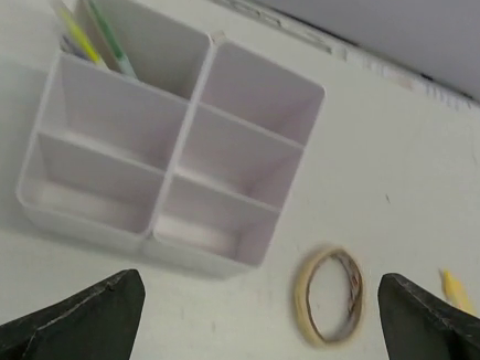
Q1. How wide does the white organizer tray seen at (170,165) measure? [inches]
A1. Best guess: 7.6 inches.

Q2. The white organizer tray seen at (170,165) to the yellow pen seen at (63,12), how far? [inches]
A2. approx 4.8 inches

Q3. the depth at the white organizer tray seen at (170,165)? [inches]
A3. I'd estimate 12.7 inches.

